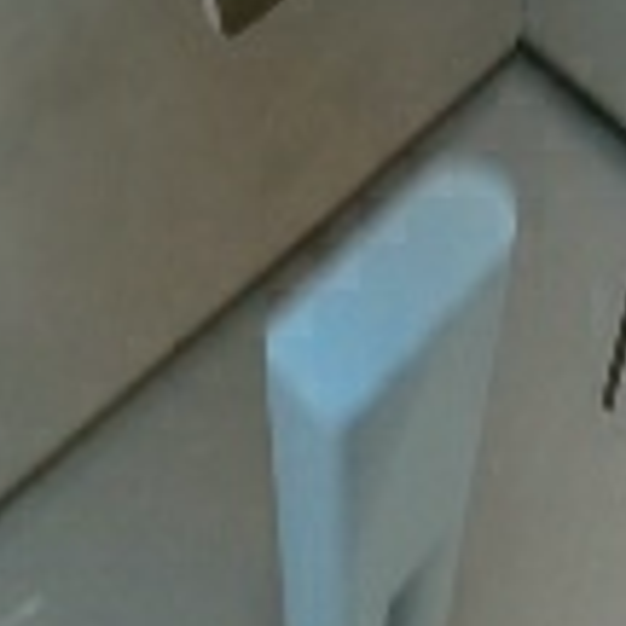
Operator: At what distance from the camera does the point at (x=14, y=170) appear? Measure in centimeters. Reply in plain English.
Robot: Relative to the camera, the point at (x=14, y=170) sits at a depth of 30.3cm.
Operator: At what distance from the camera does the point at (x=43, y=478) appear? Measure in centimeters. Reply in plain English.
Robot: Relative to the camera, the point at (x=43, y=478) sits at a depth of 31.7cm.
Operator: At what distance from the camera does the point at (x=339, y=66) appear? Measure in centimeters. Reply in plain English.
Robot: Relative to the camera, the point at (x=339, y=66) sits at a depth of 36.0cm.
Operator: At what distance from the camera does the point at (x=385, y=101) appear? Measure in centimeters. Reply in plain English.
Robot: Relative to the camera, the point at (x=385, y=101) sits at a depth of 37.2cm.
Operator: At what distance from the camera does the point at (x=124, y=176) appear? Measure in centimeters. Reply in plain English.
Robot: Relative to the camera, the point at (x=124, y=176) sits at a depth of 32.1cm.
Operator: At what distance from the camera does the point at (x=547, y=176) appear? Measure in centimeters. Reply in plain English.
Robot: Relative to the camera, the point at (x=547, y=176) sits at a depth of 37.8cm.
